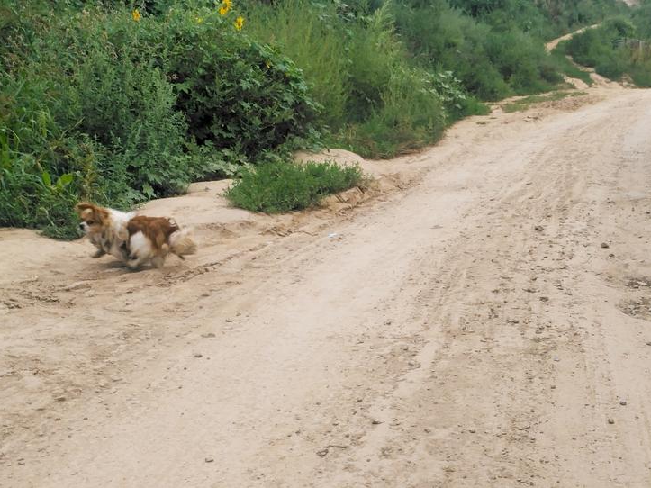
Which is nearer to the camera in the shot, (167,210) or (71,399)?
(71,399)

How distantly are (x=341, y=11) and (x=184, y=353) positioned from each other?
1386 cm

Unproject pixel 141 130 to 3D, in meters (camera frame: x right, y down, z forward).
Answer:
(-2.25, -1.40, 9.66)

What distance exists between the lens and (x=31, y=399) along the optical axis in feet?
15.7

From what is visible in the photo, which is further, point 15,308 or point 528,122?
point 528,122

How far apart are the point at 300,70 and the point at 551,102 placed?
947cm

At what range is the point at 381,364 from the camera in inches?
209

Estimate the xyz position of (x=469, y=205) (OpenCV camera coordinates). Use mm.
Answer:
(1791, -476, 9755)

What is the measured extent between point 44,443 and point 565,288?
431 centimetres

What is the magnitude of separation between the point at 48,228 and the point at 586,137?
10071 mm

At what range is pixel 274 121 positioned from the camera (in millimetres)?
11626

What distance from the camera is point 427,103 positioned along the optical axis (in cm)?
1535

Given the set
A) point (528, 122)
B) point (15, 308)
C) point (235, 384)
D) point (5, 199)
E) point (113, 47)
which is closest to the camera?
point (235, 384)

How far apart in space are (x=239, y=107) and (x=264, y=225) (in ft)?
10.7

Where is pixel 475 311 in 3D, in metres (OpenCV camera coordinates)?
(1.19, 0.53, 6.21)

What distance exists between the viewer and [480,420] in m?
4.54

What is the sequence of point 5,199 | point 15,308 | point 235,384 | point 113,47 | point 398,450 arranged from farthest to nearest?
1. point 113,47
2. point 5,199
3. point 15,308
4. point 235,384
5. point 398,450

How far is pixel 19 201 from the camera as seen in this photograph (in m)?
8.19

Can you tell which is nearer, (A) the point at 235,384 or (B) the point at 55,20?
(A) the point at 235,384

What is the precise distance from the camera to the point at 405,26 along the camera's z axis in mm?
21010

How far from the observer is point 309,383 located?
16.6 ft

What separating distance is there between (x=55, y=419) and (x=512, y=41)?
70.7 feet

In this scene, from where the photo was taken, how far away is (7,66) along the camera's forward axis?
1014 cm
